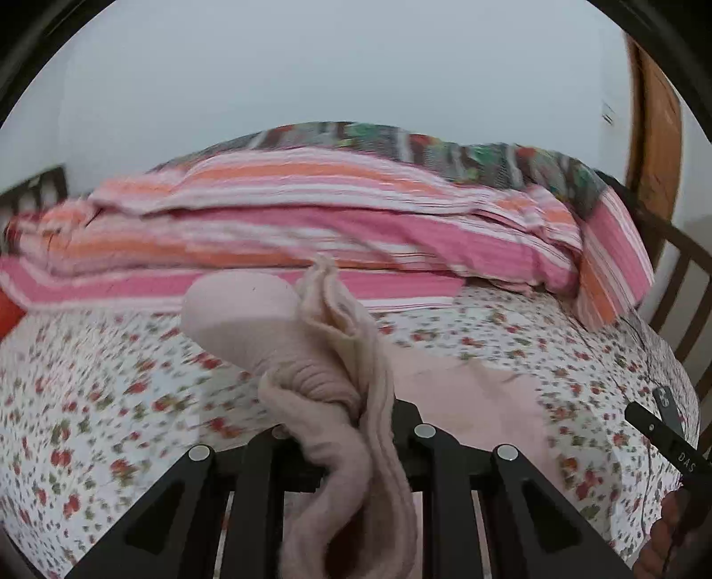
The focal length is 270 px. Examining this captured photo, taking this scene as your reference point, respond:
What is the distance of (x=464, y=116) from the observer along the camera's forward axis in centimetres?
50.4

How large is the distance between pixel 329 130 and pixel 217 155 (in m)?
0.23

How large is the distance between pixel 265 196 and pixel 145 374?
31.2 cm

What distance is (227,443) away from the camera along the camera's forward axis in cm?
21.6

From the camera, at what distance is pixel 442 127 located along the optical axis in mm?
521

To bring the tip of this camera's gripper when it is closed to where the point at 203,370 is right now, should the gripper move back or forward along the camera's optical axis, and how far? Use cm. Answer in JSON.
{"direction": "forward", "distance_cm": 16.0}

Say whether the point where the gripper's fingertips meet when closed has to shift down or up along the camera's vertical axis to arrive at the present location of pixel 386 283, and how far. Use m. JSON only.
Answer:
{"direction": "up", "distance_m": 0.080}

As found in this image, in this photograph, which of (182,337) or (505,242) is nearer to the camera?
(182,337)

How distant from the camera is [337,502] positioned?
0.202ft

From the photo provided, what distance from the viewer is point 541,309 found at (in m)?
0.46

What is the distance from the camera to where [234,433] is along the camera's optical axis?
22.8 centimetres

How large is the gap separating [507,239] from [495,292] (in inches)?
4.57

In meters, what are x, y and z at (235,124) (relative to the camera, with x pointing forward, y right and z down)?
(0.526, -0.294, -0.467)

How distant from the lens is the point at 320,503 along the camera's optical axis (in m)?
0.06

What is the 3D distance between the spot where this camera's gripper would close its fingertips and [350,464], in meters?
0.06

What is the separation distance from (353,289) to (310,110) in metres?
0.45

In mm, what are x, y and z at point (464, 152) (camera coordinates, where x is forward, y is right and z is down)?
(518, 261, -364)

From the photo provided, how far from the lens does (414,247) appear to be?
1.434 feet

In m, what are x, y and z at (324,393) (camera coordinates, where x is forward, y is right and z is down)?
(0.085, -0.009, 0.027)

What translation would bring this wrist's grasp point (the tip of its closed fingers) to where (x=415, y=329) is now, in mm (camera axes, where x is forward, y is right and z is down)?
(259, 92, -6)

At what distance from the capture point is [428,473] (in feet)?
0.21

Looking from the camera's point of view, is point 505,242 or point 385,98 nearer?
point 505,242

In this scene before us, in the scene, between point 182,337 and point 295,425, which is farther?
point 182,337

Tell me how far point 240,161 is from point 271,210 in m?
0.13

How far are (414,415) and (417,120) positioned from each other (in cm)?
65.4

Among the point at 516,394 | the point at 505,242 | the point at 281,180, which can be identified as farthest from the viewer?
the point at 505,242

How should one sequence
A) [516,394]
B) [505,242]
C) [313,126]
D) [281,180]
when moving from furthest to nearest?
[313,126]
[505,242]
[281,180]
[516,394]
